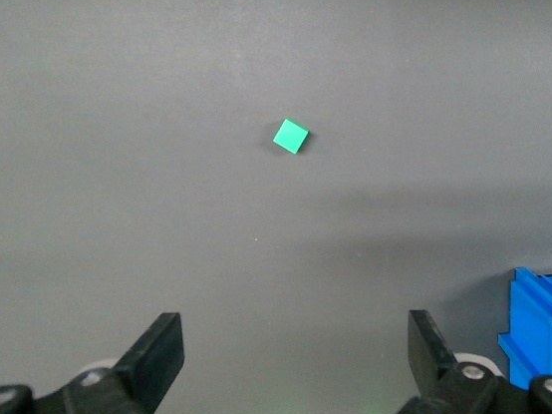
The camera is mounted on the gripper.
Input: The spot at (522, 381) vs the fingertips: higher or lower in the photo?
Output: lower
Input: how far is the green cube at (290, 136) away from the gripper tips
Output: 401 mm
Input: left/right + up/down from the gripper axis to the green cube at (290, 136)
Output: left: 33 mm; up: 105 mm
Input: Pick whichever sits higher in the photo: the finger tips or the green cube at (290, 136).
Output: the green cube at (290, 136)
